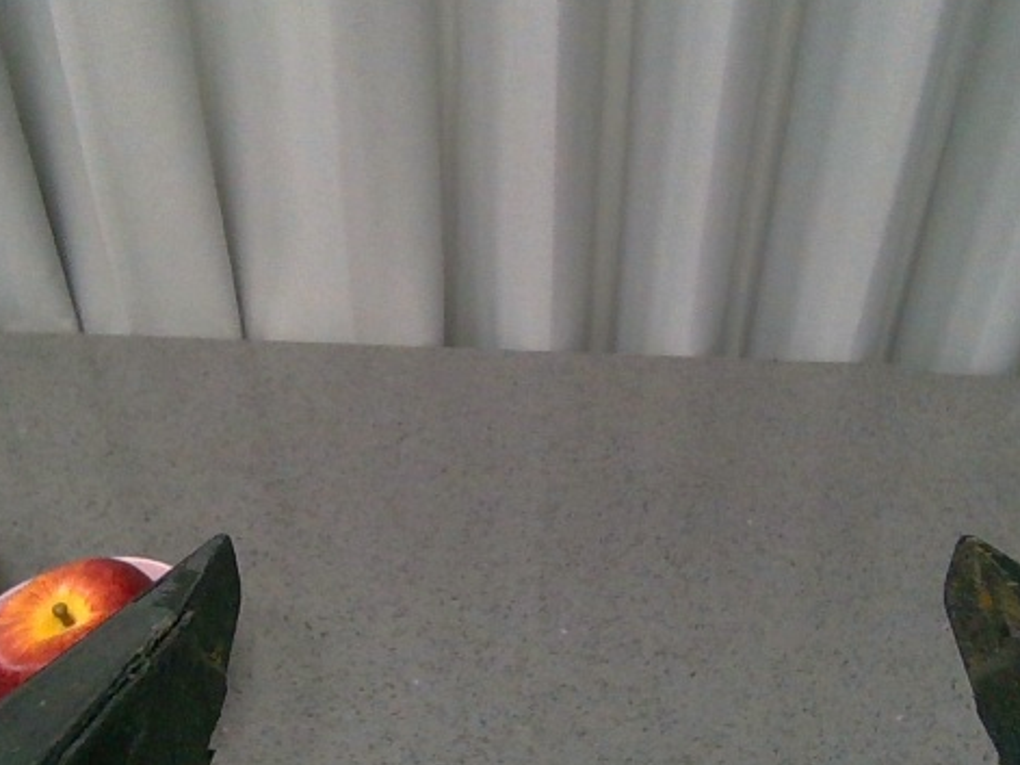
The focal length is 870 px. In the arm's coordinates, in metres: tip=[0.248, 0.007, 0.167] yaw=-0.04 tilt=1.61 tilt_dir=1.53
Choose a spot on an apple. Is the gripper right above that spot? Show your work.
Apple: pixel (59, 607)
Where the gripper would land: below the image
Offset right in the image: about -0.209 m
Offset up in the image: about 0.205 m
Image right, in the arm's axes = (cos(yaw), sin(yaw)) = (cos(-0.04), sin(-0.04)) = (0.999, -0.040)
Image up, in the arm's axes = (-sin(yaw), cos(yaw)) = (0.040, 0.999)
Move = offset right * image right + offset up * image up = -0.209 * (0.999, -0.040) + 0.205 * (0.040, 0.999) = (-0.201, 0.213) m
New position = tip + move = (0.248, 0.007) + (-0.201, 0.213) = (0.047, 0.220) m
Distance to move = sqrt((-0.201)^2 + 0.213^2) = 0.293 m
Lined up (within 0.02 m)? 0.293 >= 0.02, so no
